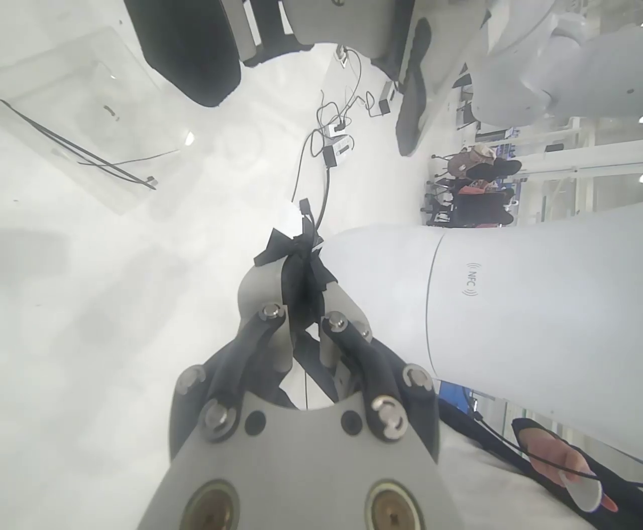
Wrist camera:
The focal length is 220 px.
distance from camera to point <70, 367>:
19.8 cm.
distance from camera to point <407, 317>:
27.5 cm.
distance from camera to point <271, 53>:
11.9 cm.
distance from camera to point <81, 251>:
19.5 cm.
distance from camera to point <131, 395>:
23.5 cm.
